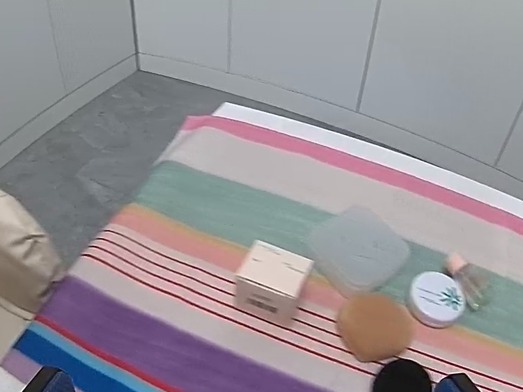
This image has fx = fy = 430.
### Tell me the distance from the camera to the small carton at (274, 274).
0.342 m.

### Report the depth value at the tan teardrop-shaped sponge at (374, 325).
0.358 m.

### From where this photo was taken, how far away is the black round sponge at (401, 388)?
0.325 m.

